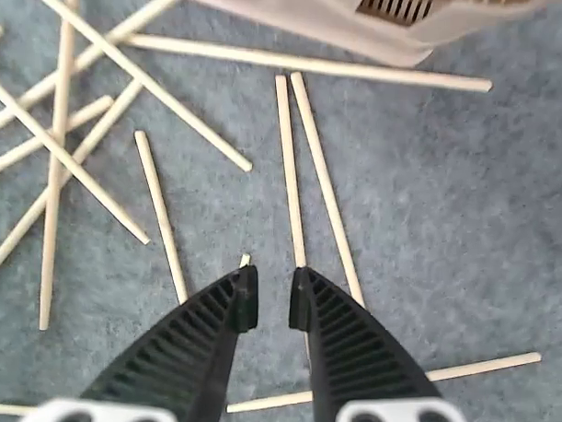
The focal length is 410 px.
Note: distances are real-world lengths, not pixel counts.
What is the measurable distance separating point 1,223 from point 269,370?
175 mm

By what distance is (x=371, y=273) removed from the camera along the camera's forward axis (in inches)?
9.41

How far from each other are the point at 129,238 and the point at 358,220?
0.130 m

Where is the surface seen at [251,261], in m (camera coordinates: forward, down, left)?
(0.239, 0.029, 0.017)

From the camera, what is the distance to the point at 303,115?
21.8 centimetres

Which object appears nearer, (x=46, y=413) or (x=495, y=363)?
(x=46, y=413)

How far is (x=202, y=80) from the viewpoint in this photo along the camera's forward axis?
8.63 inches

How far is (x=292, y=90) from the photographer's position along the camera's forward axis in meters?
0.218

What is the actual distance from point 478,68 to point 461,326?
14.6cm

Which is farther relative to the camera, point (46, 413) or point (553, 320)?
point (553, 320)

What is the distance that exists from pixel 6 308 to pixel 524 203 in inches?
11.93

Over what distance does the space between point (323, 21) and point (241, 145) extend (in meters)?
0.075

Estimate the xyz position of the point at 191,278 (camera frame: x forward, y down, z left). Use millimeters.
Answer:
(242, 39, 52)

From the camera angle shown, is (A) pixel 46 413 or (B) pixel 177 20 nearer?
(A) pixel 46 413

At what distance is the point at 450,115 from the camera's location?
221 mm

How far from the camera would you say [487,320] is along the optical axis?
9.60 inches

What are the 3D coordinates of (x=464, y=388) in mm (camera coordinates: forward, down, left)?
(254, 110, -113)

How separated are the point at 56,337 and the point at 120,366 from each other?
196 millimetres

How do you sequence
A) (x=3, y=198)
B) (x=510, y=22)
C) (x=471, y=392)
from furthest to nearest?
(x=471, y=392)
(x=3, y=198)
(x=510, y=22)

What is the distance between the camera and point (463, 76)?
21.7 cm

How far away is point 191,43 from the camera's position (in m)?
0.212

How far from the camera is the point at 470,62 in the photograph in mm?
216

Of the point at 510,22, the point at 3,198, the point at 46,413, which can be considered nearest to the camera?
the point at 46,413
